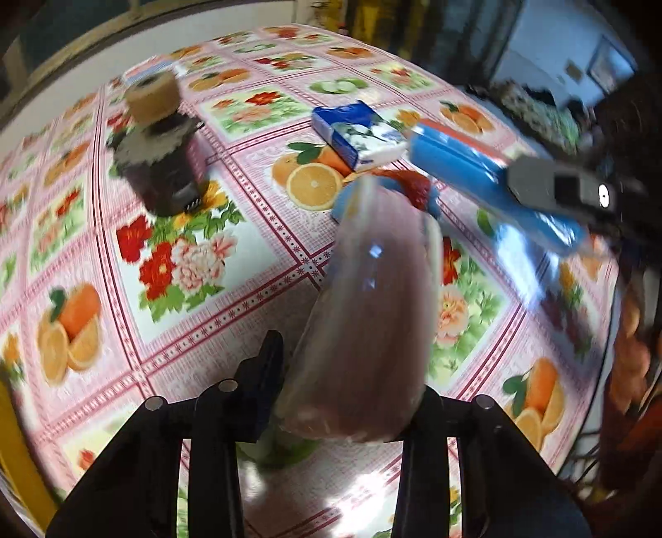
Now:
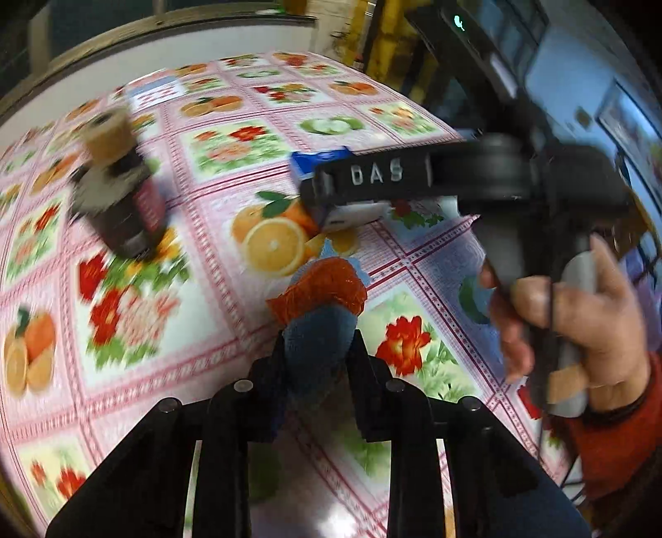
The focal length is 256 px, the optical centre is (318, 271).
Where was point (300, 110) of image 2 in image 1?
[306, 75]
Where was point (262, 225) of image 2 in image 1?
[300, 169]
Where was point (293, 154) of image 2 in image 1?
[315, 110]
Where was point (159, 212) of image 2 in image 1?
[202, 166]
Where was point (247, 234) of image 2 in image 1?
[288, 178]
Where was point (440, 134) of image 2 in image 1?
[437, 88]
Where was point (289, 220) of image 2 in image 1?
[322, 164]
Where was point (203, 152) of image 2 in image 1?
[226, 117]
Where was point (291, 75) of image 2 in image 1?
[286, 46]
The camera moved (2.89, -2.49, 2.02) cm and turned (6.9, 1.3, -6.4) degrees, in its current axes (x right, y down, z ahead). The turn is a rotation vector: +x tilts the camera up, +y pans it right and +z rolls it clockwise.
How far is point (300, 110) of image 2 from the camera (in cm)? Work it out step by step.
In image 1: (306, 75)
Lens distortion: too large to triangulate
Depth by eye ≈ 28.6 cm
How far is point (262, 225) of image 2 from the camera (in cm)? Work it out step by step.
In image 1: (300, 169)
Lens distortion: small
With the camera's turn undone = (300, 169) rotated by (-6.9, -1.3, 6.4) degrees = (304, 201)
Disparity in x = 304 - 262 = 42 px
Pixels from centre = 304 - 318 = -14 px
Depth = (focal length × move right - pixels from centre × move ahead) / disparity = (256 × 2.89 - (-14) × 2.02) / 42 = (739.84 - (-28.28)) / 42 = 768.12 / 42 = 18.3 cm
